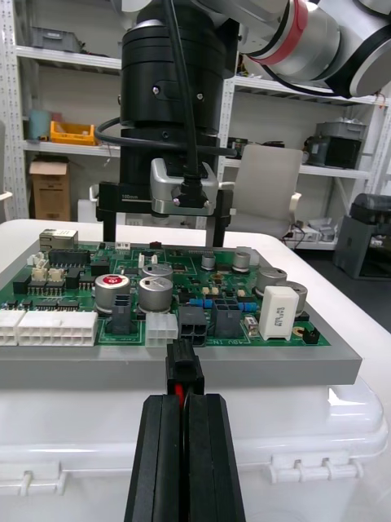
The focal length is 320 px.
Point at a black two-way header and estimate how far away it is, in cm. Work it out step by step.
Position in the image: (194, 325)
Endpoints: (178, 326), (206, 326)
Size in pixels = 206 - 178 = 28 px
Actual size: about 1.3 cm
Depth = focal length * actual size / size in pixels = 320 * 1.3 / 28 = 14.9 cm
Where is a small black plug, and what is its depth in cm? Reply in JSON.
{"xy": [183, 370], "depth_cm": 11.1}
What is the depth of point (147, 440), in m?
0.09
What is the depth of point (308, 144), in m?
2.85
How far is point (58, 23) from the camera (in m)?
2.25
